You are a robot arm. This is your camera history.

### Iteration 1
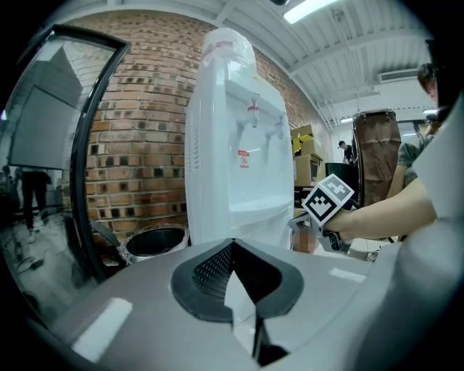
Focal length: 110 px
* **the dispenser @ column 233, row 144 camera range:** 23.7 cm
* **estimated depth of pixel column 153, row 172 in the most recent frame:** 45.4 cm
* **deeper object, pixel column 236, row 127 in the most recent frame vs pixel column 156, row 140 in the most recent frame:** pixel column 156, row 140 in the most recent frame

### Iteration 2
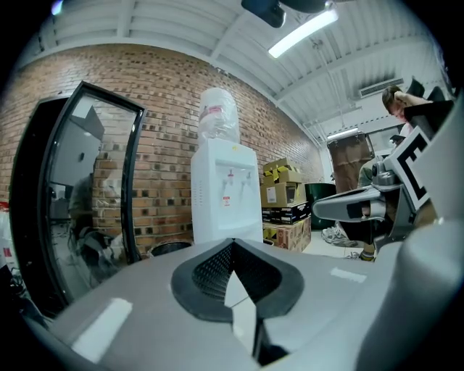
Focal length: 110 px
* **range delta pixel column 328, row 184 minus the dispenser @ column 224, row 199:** 73.0 cm
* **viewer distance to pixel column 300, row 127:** 284.7 cm
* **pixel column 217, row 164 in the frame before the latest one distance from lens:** 18.5 cm
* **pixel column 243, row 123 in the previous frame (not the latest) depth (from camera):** 24.9 cm
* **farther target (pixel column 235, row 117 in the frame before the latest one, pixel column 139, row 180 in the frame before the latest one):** pixel column 139, row 180 in the frame before the latest one
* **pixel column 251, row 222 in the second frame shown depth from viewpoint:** 50.2 cm
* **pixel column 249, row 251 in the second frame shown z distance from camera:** 8.1 cm
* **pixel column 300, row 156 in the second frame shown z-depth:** 226.6 cm
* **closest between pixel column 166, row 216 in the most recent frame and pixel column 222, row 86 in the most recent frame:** pixel column 166, row 216 in the most recent frame
